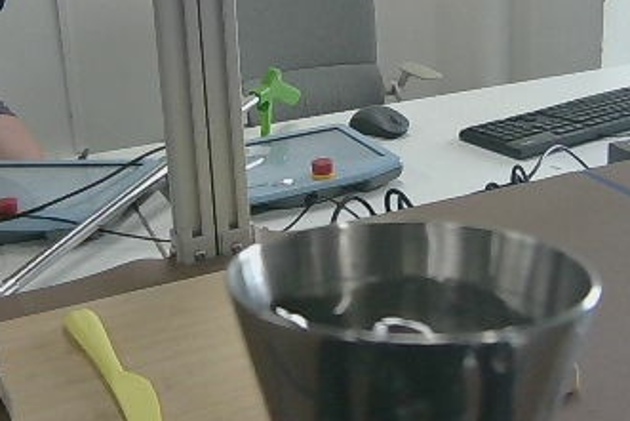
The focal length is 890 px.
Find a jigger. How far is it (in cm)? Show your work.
Position in the image: (398, 418)
Opposite edges: (263, 391), (560, 391)
Span in pixels = 560 − 263 = 297 px
Real span ≈ 6.4 cm
Depth = focal length × real span ÷ span in pixels = 890 × 6.4 ÷ 297 = 19.2 cm
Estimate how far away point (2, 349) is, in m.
0.59
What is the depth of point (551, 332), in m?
0.18
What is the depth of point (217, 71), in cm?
70.8
